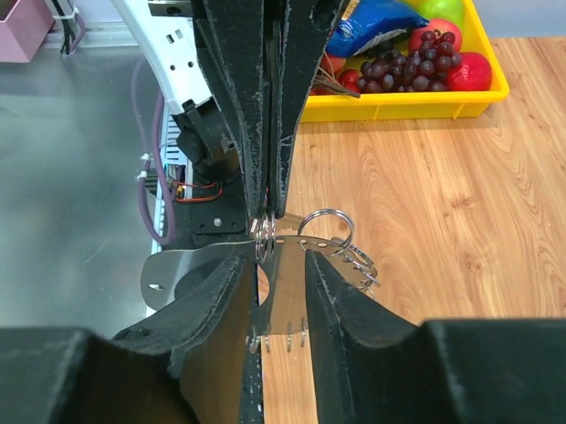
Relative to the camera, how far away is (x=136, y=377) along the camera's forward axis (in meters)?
0.043

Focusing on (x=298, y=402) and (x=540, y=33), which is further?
(x=540, y=33)

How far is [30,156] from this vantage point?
55.1cm

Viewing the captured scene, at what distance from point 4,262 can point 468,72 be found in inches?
26.25

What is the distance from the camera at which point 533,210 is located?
0.536 m

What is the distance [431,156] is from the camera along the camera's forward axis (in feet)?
1.875

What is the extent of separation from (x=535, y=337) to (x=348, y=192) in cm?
51.3

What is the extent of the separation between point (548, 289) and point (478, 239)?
99 millimetres

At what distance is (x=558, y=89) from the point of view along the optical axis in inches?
25.08

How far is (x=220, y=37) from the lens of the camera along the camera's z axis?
11.3 centimetres

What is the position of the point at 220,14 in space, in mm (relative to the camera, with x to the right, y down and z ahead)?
(-17, -55, 109)

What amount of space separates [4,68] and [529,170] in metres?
0.829

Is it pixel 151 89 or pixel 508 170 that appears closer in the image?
pixel 508 170

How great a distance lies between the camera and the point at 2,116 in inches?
22.89

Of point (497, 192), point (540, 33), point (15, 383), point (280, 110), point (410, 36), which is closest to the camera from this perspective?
point (15, 383)

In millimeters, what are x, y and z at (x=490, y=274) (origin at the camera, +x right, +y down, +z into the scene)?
(263, 78, 494)

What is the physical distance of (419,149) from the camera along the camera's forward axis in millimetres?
575

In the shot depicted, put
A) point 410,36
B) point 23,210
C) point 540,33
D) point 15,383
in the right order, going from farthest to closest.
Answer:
point 540,33 > point 410,36 > point 23,210 > point 15,383

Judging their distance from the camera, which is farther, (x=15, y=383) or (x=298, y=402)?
(x=298, y=402)

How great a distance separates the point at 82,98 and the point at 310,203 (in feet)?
1.289

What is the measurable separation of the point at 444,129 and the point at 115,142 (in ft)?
1.607

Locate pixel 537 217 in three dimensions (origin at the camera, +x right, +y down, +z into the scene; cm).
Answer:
(34.6, 0.7, 53.2)

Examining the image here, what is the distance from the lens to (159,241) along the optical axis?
494 millimetres
